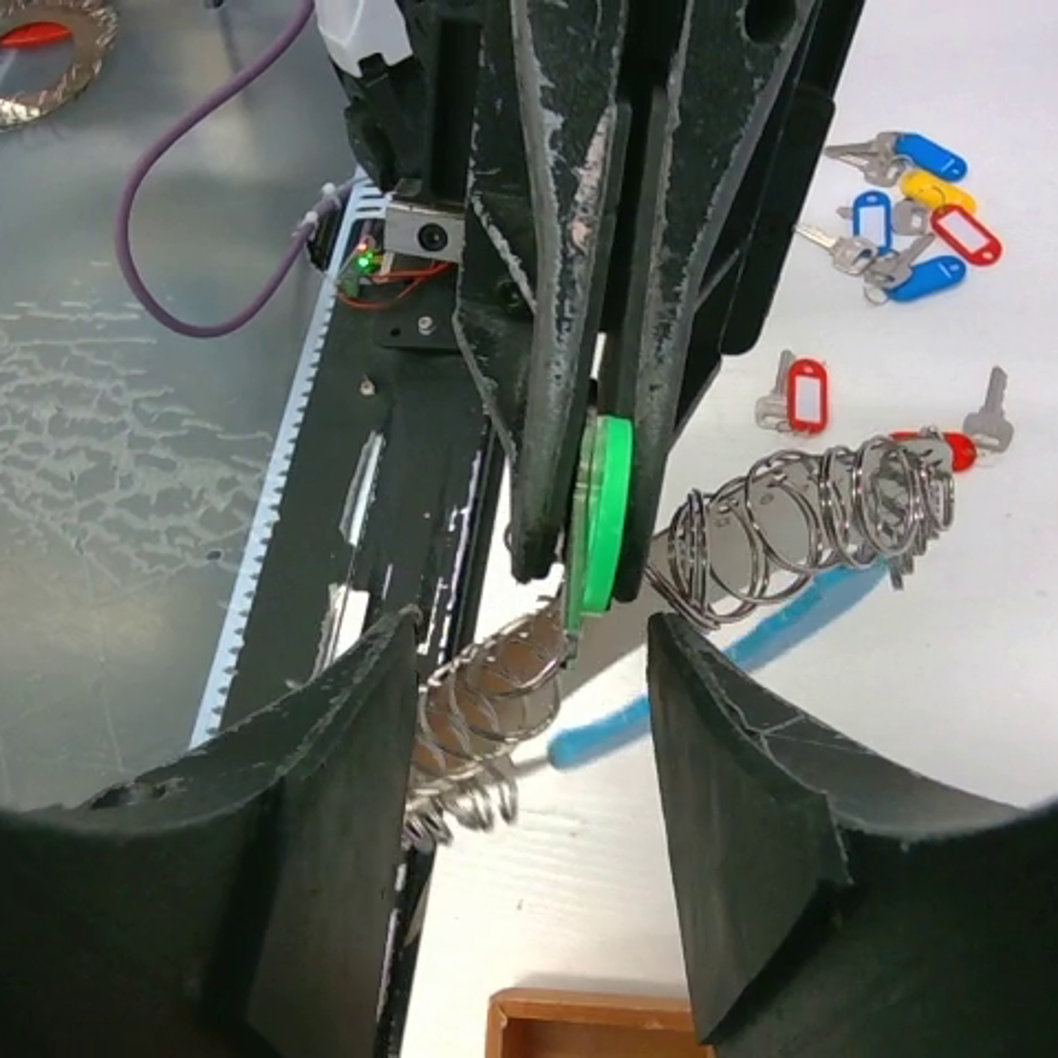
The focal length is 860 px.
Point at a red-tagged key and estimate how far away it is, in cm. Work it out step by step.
Pixel: (968, 236)
Edges: (937, 208), (995, 262)
Apparent span = sqrt((995 - 937)**2 + (262 - 208)**2) = 79 px
Physical span ~ 4.8 cm
Depth = focal length * physical span / apparent span = 860 * 4.8 / 79 = 52.3 cm
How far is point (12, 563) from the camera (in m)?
0.506
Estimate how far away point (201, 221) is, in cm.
60.2
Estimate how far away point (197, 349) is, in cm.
55.5
